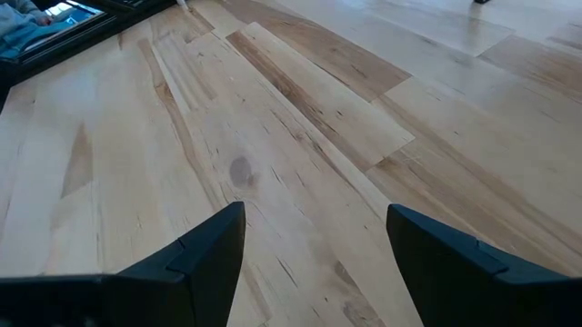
Seen from the camera, the point at (274,256) lies at a depth of seventeen centimetres.
Between the point at (201,56) and the point at (284,192), the nearer to the camera turns out to be the point at (284,192).
Measured from the camera, the point at (160,21) is forty-eight centimetres away.
Measured point to point, the point at (351,56) and the point at (284,192) are fifteen centimetres apart.
The distance between the lens and the point at (351,56) is twenty-seven centimetres.
